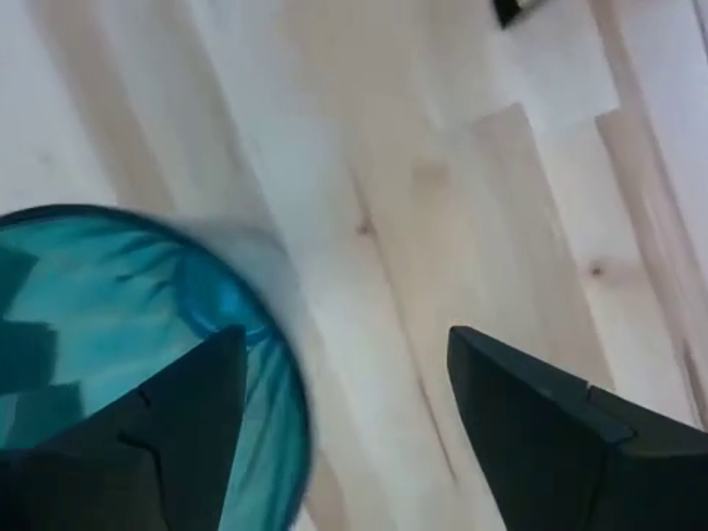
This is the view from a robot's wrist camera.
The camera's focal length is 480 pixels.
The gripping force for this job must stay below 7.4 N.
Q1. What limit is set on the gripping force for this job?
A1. The gripping force must stay below 7.4 N.

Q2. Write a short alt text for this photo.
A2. Gripper above a wooden surface beside a round-rimmed item

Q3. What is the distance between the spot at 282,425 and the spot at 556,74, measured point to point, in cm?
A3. Roughly 22.5 centimetres

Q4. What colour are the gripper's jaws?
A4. The gripper's jaws are black.

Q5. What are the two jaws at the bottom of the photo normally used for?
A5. Gripping and holding objects

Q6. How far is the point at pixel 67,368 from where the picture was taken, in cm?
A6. Roughly 24.3 centimetres

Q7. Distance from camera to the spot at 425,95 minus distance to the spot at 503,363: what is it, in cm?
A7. Roughly 14.7 centimetres

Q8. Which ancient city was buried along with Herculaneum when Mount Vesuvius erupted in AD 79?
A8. Pompeii was buried in the same eruption.

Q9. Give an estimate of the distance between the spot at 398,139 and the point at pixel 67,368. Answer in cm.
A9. Roughly 21.0 centimetres

